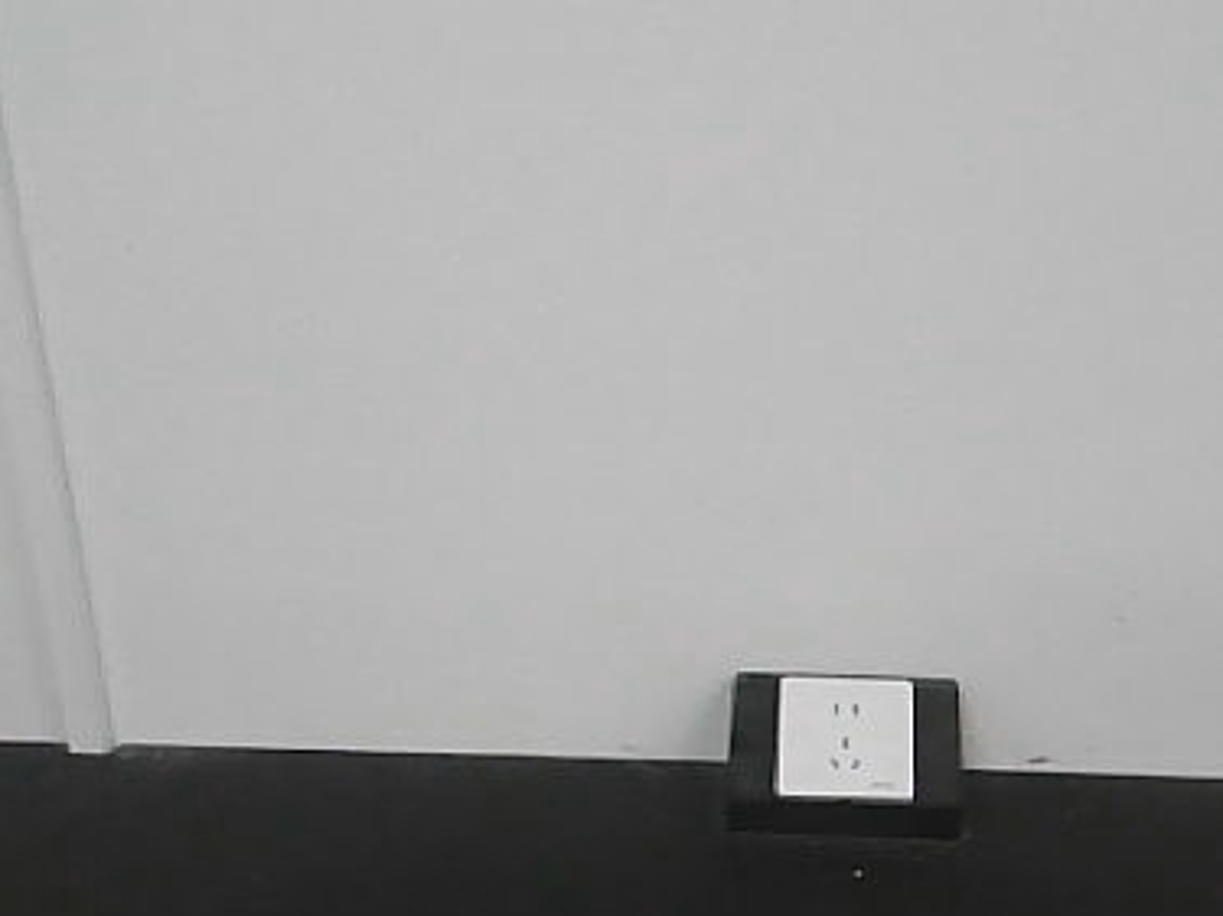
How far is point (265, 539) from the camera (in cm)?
103.2
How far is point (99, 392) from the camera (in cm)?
100.7
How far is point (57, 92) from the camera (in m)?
0.929
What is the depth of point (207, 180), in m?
0.946
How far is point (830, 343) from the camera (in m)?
0.960
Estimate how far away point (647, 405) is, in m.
0.983
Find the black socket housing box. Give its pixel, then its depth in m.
(813, 757), 0.998 m
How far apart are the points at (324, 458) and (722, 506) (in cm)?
25.1
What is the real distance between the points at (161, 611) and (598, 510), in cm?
30.1
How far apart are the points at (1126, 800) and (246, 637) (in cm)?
58.8
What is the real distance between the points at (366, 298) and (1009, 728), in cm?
48.8
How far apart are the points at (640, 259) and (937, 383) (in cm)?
19.1
